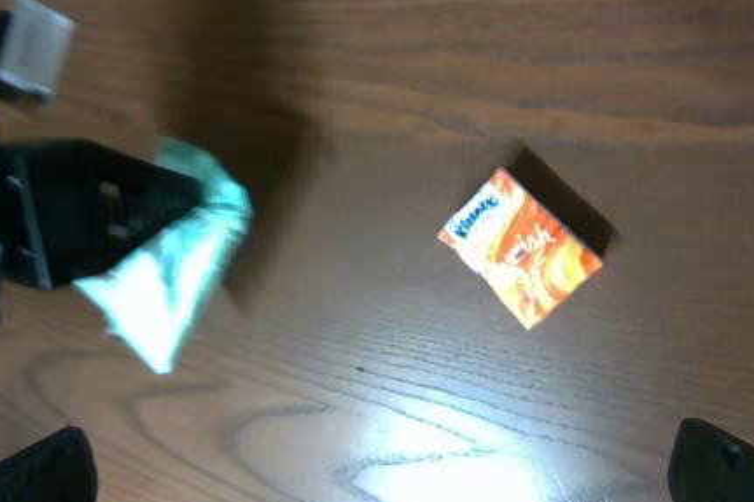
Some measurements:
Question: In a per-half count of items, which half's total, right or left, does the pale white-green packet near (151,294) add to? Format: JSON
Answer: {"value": "left"}

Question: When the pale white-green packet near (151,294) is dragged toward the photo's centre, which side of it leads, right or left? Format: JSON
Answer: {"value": "right"}

